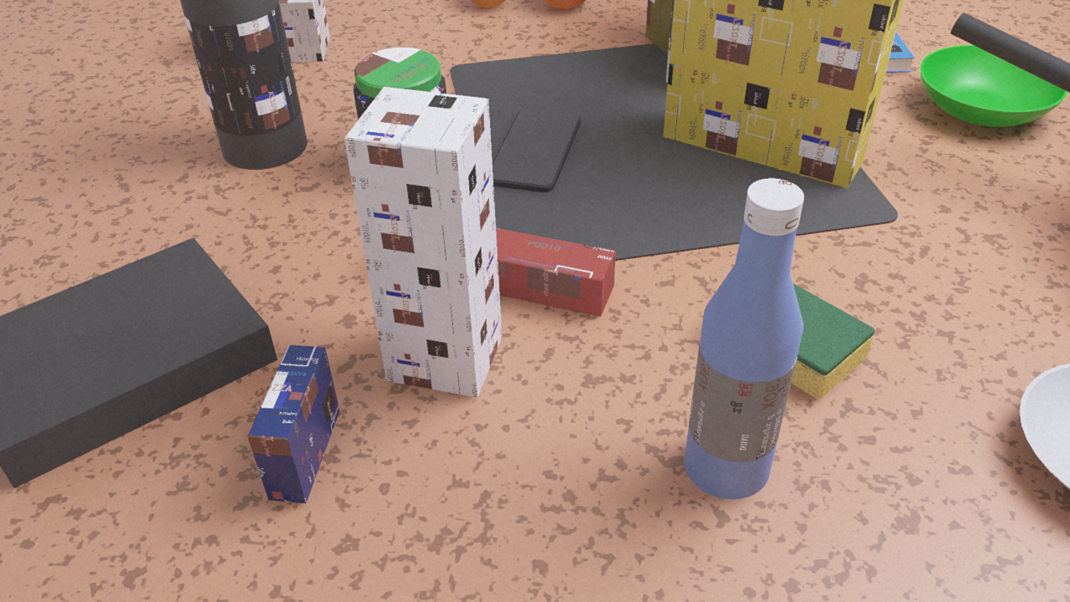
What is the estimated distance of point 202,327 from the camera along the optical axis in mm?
729

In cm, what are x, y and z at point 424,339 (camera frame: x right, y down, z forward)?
(-8.1, 2.8, 69.3)

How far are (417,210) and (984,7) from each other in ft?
3.109

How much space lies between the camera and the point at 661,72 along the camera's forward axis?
109.9 cm

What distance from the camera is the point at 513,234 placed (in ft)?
2.654

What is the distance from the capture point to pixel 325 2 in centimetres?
126.8

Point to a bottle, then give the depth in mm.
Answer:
(747, 351), 555 mm

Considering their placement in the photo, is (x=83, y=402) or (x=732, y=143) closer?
(x=83, y=402)

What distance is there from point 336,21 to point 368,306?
569 millimetres

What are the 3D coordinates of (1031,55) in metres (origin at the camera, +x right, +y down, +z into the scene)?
(0.444, -0.219, 0.847)

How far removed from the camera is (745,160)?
956 mm

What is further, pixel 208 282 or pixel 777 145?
pixel 777 145

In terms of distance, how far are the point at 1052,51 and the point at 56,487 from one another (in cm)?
113.9

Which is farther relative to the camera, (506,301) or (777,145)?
(777,145)

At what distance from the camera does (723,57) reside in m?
0.902

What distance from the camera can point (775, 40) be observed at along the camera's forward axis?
0.865 meters

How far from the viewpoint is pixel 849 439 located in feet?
2.243

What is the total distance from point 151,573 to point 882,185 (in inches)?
28.50
